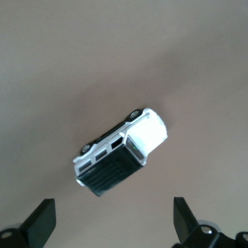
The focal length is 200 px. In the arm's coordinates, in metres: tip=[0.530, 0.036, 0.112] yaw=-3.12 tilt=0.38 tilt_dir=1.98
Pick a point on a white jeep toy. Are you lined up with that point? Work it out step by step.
White jeep toy: pixel (120, 152)
Going straight down, the gripper lands at: (108, 148)
Offset right in the image ≈ 0.014 m
Offset up in the image ≈ -0.002 m
Image right, in the arm's axes = (cos(yaw), sin(yaw)) = (cos(-3.12), sin(-3.12)) = (-1.000, -0.022)
Image up, in the arm's axes = (-sin(yaw), cos(yaw)) = (0.022, -1.000)
Move = offset right × image right + offset up × image up = 0.014 × (-1.000, -0.022) + (-0.002) × (0.022, -1.000) = (-0.014, 0.002) m
New position = tip + move = (0.530, 0.036) + (-0.014, 0.002) = (0.516, 0.038) m
Distance to move = √((-0.014)² + 0.002²) = 0.014 m
Lined up (within 0.02 m)? 0.014 < 0.02, so yes
